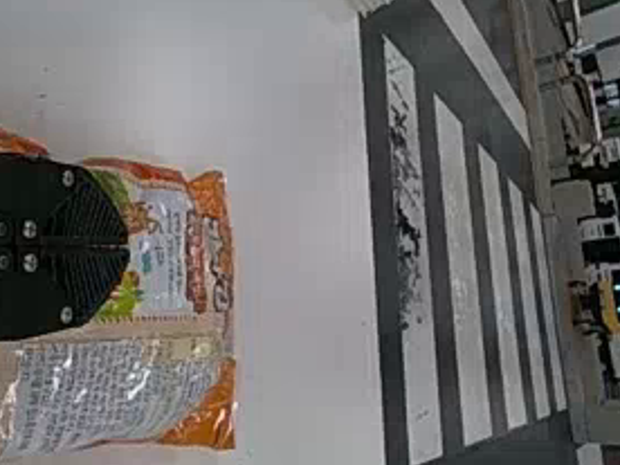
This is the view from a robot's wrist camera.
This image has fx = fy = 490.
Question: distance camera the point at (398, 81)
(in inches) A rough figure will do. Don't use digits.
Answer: one hundred twelve inches

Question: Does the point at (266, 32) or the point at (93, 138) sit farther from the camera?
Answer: the point at (266, 32)

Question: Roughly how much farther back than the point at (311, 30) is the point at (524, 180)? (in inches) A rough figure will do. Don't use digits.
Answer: one hundred ninety-three inches

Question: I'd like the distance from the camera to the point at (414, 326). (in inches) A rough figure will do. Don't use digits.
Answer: ninety-seven inches

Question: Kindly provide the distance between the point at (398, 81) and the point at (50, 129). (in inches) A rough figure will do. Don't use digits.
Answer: one hundred nine inches

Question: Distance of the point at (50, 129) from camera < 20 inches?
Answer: yes

